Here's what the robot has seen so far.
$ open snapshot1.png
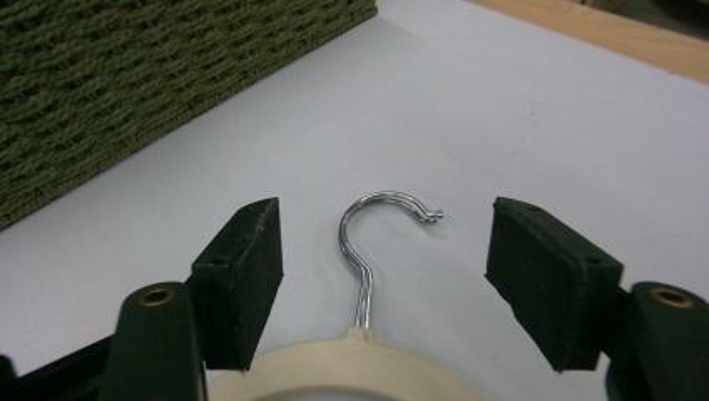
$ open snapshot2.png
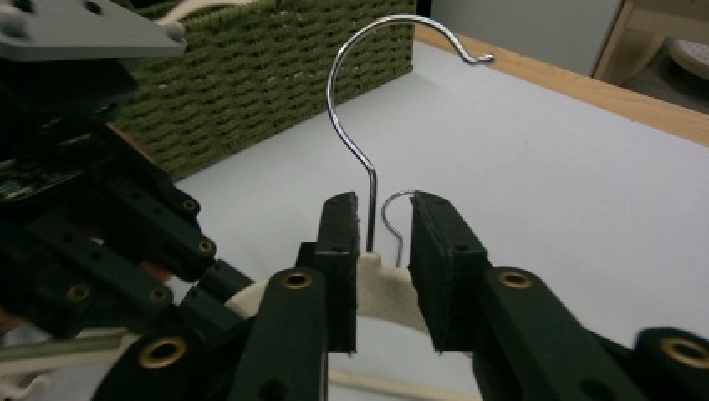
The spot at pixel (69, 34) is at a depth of 103 millimeters.
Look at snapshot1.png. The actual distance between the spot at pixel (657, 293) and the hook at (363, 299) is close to 123 millimeters.
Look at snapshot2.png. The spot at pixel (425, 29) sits 544 millimeters from the camera.
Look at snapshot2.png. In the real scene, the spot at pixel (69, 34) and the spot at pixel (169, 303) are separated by 86 millimeters, point to point.
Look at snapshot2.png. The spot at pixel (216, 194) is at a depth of 305 millimeters.
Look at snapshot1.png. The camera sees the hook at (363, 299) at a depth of 174 millimeters.
